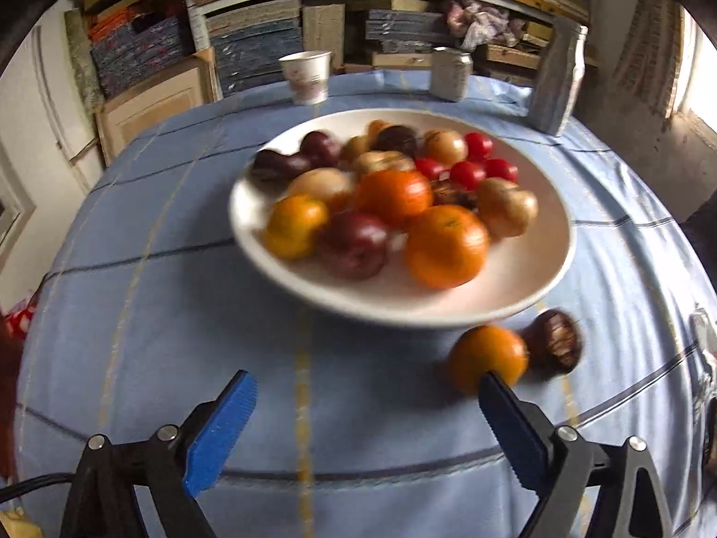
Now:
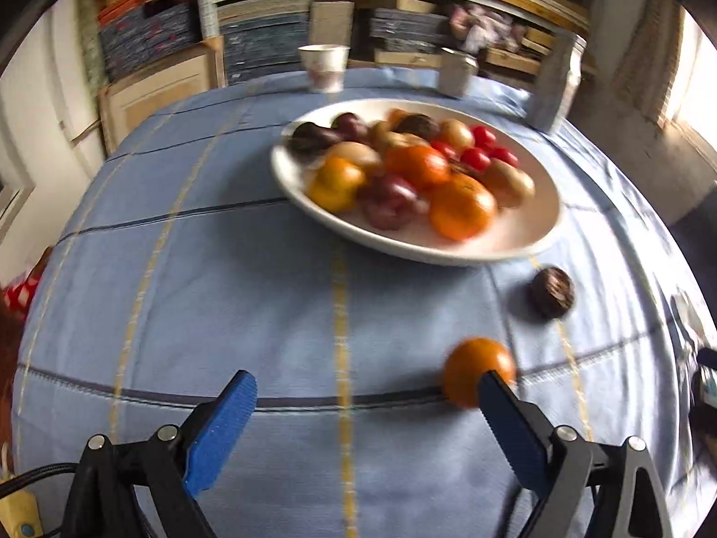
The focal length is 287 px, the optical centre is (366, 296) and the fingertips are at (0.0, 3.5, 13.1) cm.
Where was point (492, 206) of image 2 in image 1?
[483, 242]
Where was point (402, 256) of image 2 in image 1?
[366, 321]
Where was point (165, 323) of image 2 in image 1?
[135, 380]
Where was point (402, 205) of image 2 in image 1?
[367, 251]
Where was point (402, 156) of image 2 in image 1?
[372, 186]
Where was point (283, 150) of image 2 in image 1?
[244, 184]
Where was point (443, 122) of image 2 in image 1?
[431, 133]
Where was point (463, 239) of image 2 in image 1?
[448, 287]
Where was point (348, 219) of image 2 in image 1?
[304, 271]
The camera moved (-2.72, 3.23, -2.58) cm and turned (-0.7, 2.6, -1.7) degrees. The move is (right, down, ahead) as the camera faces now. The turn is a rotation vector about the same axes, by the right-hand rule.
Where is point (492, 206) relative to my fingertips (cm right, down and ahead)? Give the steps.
Match in image 1: (483, 242)
Lens distortion: too large to triangulate
Depth: about 17.3 cm
Right of the camera: about 8.5 cm
Down from the camera: about -6.1 cm
From the fingertips = (right, down, depth) - fingertips = (8.5, -6.1, 17.3) - (0.0, 3.5, 13.1) = (8.5, -9.6, 4.2) cm
If I closed now, would that point be between the fingertips? no
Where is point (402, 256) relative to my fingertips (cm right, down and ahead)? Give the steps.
Match in image 1: (366, 321)
Lens distortion: small
With the camera's turn undone = (366, 321) rotated by (0.7, -2.6, 1.7) degrees = (352, 317)
Parallax in y = 317 - 256 = 61 px
Pixels from centre = 317 - 296 = 21 px
Depth = (focal length * move down - pixels from centre * move ahead) / parallax = (287 * 3.23 - 21 * (-2.58)) / 61 = (927.01 - (-54.18)) / 61 = 981.19 / 61 = 16.1 cm
Right of the camera = (x - centre x) * depth / focal length = (402 - 366) * 16.1 / 287 = 2.0 cm
Down from the camera = (y - centre y) * depth / focal length = (256 - 296) * 16.1 / 287 = -2.2 cm
From the fingertips = (right, down, depth) - fingertips = (2.0, -2.2, 16.1) - (0.0, 3.5, 13.1) = (2.0, -5.7, 3.0) cm
If I closed now, would that point be between the fingertips? no
